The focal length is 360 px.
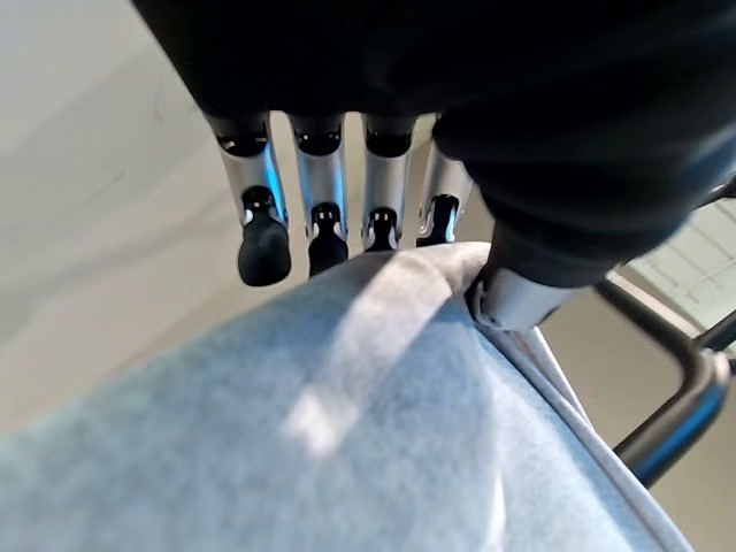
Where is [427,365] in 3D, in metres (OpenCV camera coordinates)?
(0.014, 0.018, 0.097)

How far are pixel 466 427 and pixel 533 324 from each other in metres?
0.04

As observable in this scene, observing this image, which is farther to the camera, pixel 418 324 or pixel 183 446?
pixel 418 324

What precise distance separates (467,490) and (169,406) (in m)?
0.07

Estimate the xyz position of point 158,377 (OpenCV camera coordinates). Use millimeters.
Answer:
(-51, 19, 85)

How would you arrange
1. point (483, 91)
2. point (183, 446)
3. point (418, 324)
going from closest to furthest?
point (483, 91)
point (183, 446)
point (418, 324)

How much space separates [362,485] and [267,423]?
2.5 cm

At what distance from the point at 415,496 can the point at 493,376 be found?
0.04m

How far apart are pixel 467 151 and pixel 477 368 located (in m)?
0.06

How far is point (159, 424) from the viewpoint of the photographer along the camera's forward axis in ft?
0.25

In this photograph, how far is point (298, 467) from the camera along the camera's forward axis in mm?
76

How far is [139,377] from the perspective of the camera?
87 millimetres

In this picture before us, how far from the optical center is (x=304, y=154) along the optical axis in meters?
0.13

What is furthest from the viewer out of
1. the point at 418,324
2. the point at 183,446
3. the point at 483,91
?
the point at 418,324

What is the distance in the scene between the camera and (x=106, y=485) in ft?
0.23

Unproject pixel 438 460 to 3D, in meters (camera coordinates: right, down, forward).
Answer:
(0.015, 0.038, 0.083)

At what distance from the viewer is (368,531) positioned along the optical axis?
74 millimetres

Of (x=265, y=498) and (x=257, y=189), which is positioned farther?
(x=257, y=189)

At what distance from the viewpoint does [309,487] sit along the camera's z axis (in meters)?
0.07

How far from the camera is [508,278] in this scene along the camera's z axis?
0.292ft

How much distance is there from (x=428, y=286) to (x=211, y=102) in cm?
7.1

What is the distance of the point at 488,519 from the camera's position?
8.1 centimetres

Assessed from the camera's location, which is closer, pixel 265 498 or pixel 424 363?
pixel 265 498
